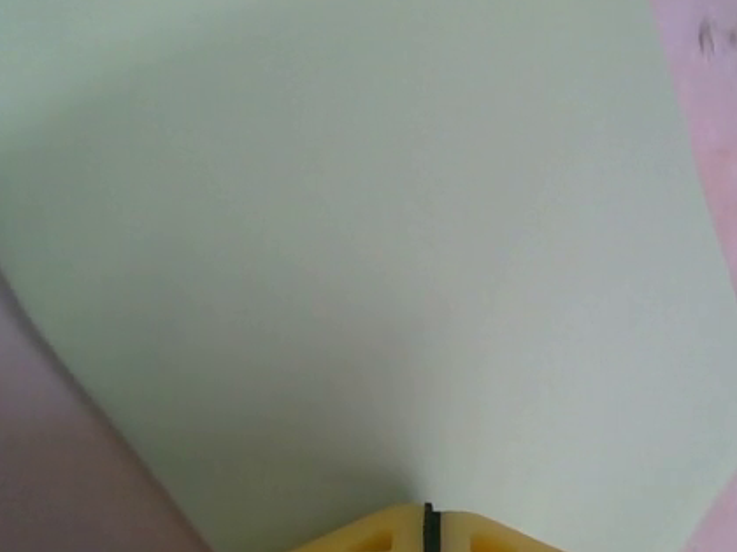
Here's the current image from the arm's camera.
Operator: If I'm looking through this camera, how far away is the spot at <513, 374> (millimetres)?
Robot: Approximately 101 mm.
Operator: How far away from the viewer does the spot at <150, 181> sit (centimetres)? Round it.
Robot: Roughly 7 cm.
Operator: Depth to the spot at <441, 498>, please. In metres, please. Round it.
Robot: 0.10 m or so.
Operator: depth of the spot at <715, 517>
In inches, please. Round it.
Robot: Roughly 5 in from the viewpoint.
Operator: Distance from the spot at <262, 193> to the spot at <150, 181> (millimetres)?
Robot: About 12 mm.
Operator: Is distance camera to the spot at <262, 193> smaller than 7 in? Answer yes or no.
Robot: yes
